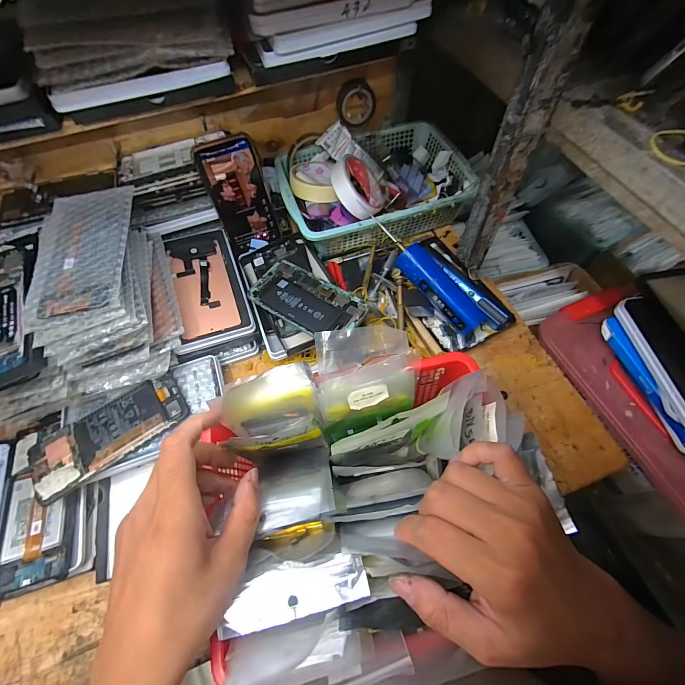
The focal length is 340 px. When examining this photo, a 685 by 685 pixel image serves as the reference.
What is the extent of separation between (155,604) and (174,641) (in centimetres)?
2.3

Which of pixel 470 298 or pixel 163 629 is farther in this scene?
pixel 470 298

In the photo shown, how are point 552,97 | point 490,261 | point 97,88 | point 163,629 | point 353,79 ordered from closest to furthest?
point 163,629, point 552,97, point 97,88, point 353,79, point 490,261

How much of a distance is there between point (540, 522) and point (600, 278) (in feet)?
1.97

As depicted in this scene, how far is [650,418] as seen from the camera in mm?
413

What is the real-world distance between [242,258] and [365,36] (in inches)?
11.58

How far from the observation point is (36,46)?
30.5cm

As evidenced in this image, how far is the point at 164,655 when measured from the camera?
19.1cm

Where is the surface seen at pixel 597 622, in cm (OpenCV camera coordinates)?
(15.1, 16.6, 20.4)

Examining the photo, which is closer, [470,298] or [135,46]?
[135,46]

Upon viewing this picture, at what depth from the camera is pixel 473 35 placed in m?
0.38

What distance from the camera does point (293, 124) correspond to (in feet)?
1.65

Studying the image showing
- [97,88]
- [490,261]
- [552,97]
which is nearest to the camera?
[552,97]

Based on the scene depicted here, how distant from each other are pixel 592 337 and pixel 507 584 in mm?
405

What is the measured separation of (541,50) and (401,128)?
0.30 meters

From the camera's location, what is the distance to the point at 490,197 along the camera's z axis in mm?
394

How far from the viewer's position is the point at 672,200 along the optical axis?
255mm

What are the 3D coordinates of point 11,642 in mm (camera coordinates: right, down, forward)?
(-307, 278, 320)

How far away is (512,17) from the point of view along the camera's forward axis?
1.206ft

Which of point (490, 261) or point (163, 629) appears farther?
point (490, 261)

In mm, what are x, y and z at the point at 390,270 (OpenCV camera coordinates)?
(67, -100, 483)

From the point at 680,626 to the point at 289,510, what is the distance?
52.7 centimetres

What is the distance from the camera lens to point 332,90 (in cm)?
48.1
